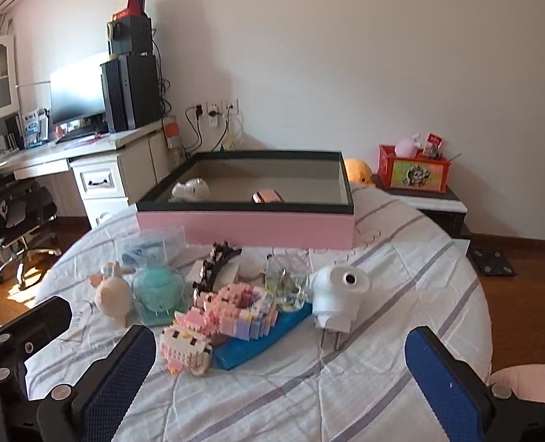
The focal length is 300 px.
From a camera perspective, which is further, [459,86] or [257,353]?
[459,86]

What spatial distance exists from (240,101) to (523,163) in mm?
1667

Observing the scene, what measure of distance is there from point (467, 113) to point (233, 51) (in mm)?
1244

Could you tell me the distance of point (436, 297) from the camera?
0.262m

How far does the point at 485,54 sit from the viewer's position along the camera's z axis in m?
1.091

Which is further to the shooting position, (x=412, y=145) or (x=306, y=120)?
(x=306, y=120)

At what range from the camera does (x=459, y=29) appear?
3.510 feet

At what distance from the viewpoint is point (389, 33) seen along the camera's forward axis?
3.850ft

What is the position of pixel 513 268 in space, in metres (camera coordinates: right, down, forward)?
(1.410, 0.246, 1.317)

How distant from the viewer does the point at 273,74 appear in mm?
1366

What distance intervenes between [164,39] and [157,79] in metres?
0.253

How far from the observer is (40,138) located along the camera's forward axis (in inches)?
64.51

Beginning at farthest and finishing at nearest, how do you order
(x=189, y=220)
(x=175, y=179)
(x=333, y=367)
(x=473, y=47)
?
(x=473, y=47) > (x=175, y=179) > (x=189, y=220) > (x=333, y=367)

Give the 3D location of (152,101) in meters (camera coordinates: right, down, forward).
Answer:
(-0.611, -0.619, 1.355)

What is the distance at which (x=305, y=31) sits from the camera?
1.244 m

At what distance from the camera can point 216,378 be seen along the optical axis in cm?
20.1

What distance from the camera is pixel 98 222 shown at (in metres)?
1.276

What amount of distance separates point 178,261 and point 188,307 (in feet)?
0.307

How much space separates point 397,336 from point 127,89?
1402 millimetres

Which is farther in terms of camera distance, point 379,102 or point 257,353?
point 379,102

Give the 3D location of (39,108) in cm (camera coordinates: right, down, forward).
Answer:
(-174.5, -89.1, 161.7)

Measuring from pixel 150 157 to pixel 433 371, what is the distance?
4.787 feet

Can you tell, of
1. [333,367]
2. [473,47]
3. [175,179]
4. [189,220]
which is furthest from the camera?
[473,47]
